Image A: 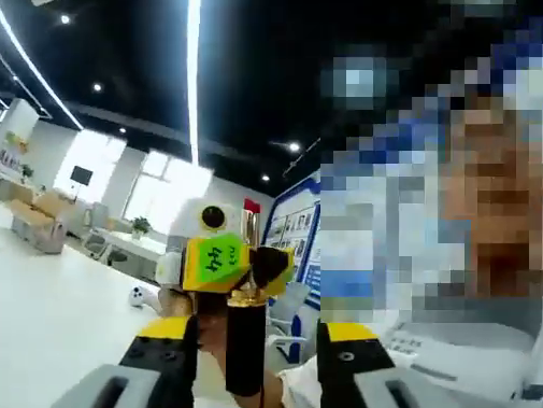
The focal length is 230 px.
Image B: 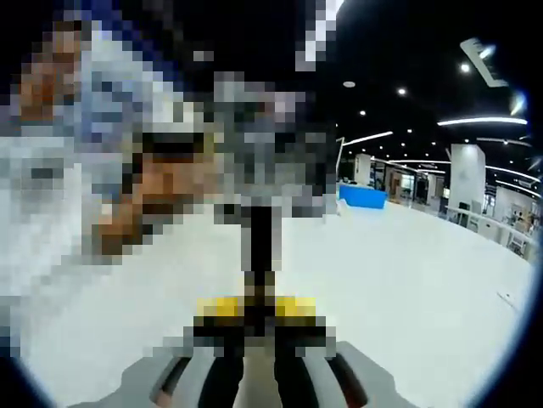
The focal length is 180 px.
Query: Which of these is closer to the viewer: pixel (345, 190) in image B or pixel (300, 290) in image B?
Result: pixel (300, 290) in image B
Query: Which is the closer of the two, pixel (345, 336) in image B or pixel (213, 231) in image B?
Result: pixel (345, 336) in image B
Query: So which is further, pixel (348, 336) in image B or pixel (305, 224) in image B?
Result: pixel (305, 224) in image B
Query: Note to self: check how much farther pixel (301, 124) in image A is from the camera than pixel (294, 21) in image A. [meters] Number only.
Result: 1.5
